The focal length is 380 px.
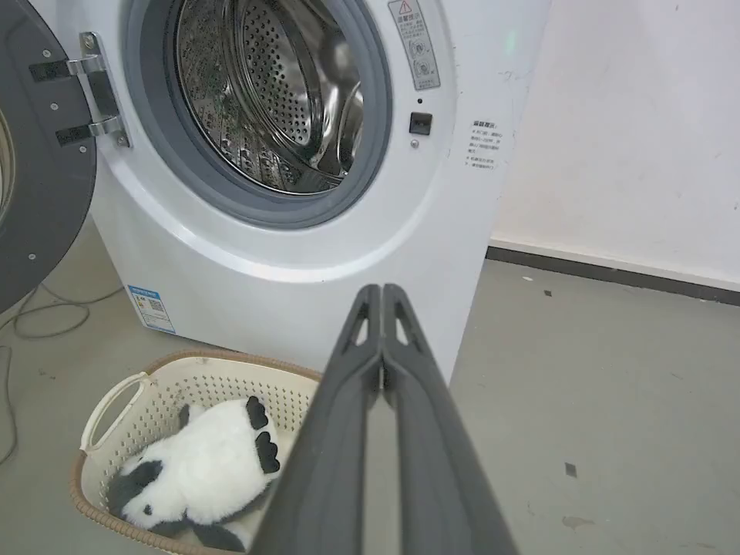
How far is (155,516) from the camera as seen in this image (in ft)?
1.455

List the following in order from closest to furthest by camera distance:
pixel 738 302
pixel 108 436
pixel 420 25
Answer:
pixel 420 25, pixel 108 436, pixel 738 302

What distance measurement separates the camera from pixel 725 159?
2.453 ft

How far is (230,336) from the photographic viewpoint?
0.696 metres

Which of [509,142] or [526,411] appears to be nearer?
[509,142]

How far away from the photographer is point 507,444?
0.629 m

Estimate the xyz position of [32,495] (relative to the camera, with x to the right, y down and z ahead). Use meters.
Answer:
(-0.497, 0.321, 0.535)

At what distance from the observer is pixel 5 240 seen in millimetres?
445

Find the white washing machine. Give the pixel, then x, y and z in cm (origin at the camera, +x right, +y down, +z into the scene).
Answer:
[284, 284], at (-12.8, 1.1, 57.2)

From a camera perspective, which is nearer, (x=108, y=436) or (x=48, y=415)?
(x=108, y=436)

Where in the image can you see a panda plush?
[198,471]

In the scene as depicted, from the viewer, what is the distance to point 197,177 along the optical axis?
0.525 metres

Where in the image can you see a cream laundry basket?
(113, 401)

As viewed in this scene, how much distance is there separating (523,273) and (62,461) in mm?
1042

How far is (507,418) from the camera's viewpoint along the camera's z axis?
2.192 feet

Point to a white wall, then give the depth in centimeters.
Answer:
(692, 131), 73.4 centimeters

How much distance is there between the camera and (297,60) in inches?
29.65

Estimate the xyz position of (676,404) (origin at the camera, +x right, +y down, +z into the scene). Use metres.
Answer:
(0.585, 0.243, 0.694)

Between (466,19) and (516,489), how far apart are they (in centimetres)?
62.1

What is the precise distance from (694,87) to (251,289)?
90.7 centimetres

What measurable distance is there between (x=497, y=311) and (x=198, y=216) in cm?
66.7
